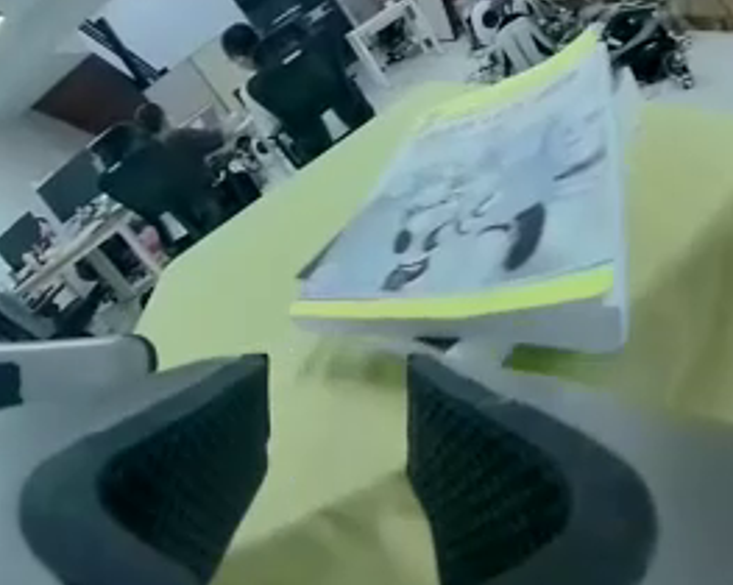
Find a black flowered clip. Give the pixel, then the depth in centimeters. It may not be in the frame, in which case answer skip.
skip
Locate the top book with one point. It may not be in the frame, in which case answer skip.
<489, 188>
